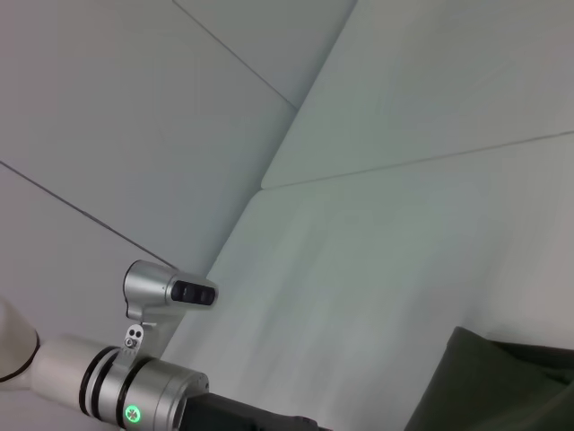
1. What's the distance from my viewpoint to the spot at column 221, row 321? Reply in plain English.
Roughly 799 millimetres from the viewpoint.
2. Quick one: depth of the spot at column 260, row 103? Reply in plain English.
The depth is 1029 millimetres.
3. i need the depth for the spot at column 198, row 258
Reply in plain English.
Maybe 964 millimetres.
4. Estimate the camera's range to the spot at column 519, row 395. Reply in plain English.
369 millimetres from the camera.
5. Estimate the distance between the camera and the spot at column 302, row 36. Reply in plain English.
Looks like 1072 millimetres.
